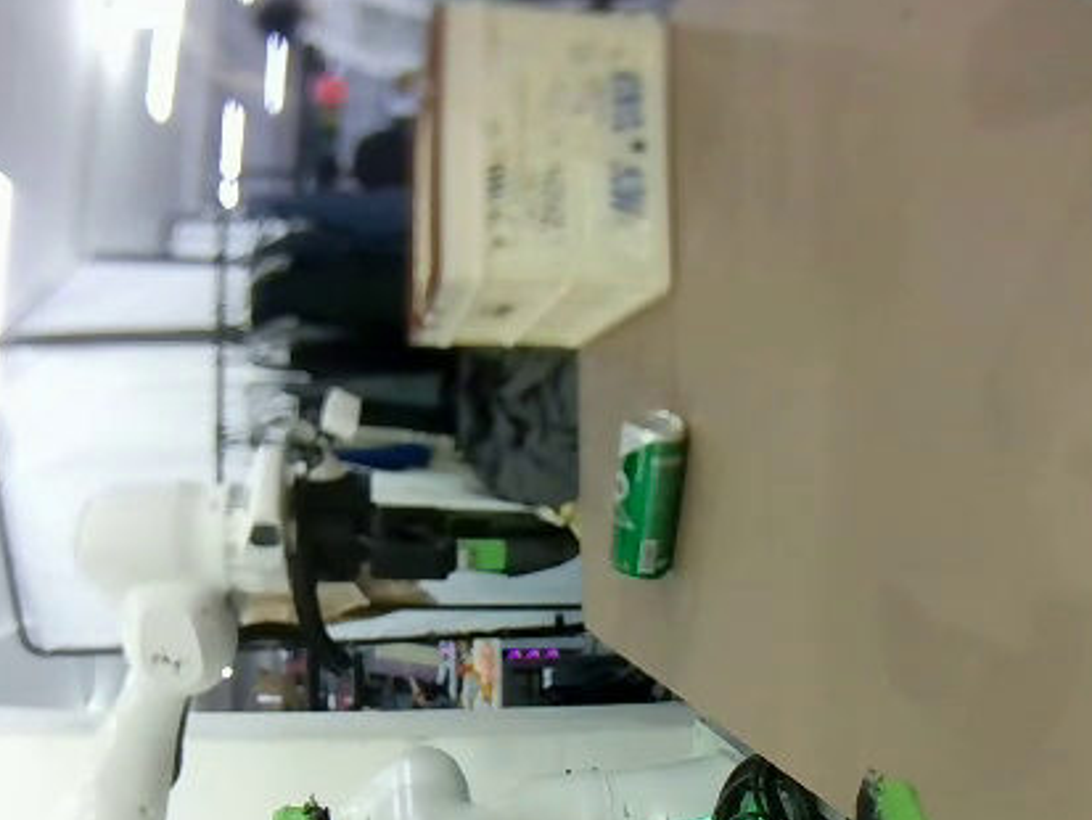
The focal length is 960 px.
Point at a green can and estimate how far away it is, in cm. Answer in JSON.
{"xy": [651, 440], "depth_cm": 75.9}
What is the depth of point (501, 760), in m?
2.08
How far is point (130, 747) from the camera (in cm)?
71.8
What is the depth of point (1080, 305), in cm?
31.3
